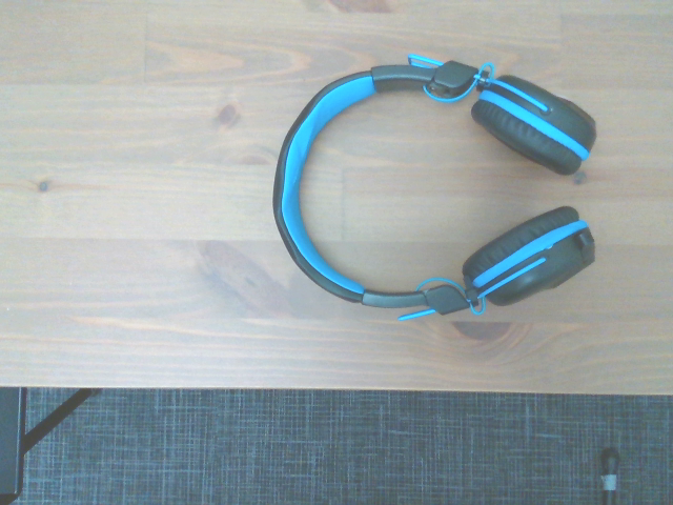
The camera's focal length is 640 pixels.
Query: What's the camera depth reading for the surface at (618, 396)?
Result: Around 1099 mm
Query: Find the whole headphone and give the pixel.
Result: (289, 201)
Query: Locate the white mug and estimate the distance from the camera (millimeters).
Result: No white mug in view
